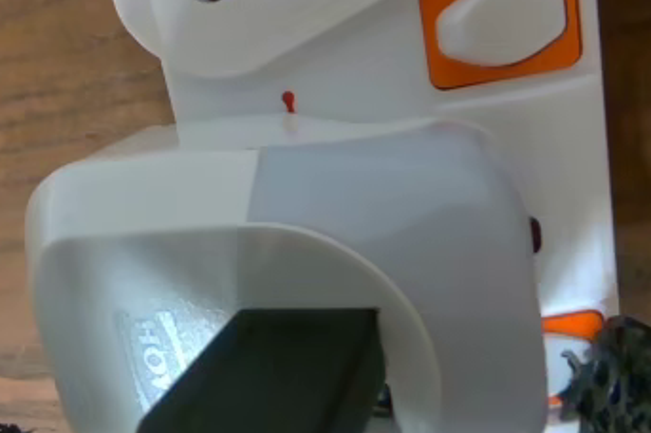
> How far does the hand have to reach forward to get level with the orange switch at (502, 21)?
Roughly 1.5 centimetres
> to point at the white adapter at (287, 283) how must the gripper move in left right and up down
0.3 centimetres to the right, then 3.0 centimetres up
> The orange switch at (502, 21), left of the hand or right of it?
Right
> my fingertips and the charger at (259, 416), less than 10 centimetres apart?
Yep
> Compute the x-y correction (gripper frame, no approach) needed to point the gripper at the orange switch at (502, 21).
3.4 centimetres to the right, then 5.4 centimetres up
